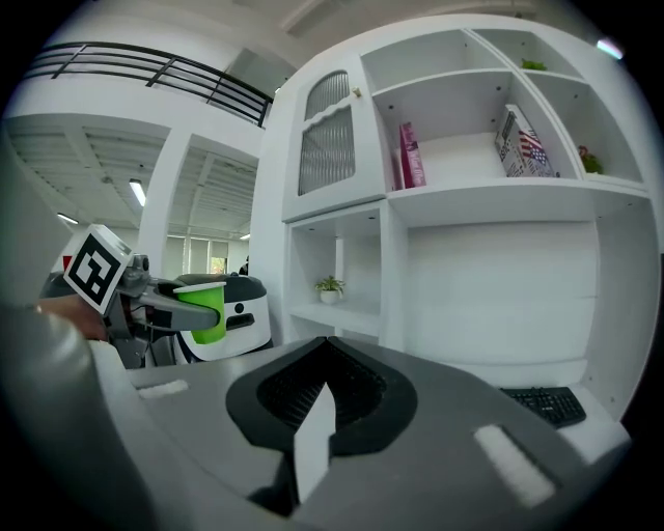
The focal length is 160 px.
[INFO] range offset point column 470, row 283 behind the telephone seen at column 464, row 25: no telephone in this image
